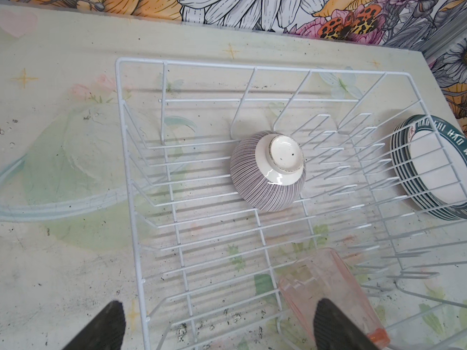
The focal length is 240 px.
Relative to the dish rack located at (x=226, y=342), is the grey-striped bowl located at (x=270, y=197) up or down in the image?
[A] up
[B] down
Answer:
A
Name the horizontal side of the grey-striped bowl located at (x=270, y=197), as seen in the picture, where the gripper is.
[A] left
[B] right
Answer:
A
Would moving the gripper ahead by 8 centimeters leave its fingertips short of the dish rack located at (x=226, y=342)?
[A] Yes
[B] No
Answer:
A
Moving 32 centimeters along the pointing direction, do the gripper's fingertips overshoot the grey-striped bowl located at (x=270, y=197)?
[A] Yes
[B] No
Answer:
A
